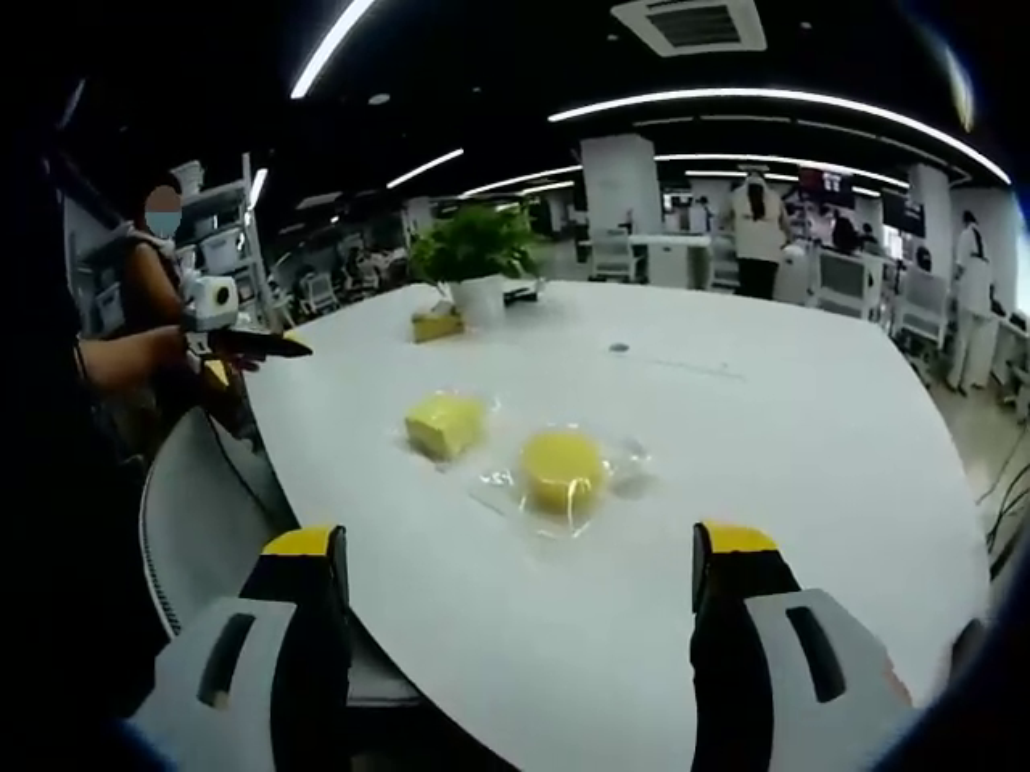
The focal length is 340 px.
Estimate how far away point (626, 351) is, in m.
0.615
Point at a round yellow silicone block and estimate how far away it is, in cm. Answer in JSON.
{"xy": [564, 467], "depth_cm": 31.2}
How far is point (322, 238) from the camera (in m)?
4.623
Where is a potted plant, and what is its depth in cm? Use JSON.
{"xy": [477, 248], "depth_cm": 81.5}
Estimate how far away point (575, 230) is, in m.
5.194
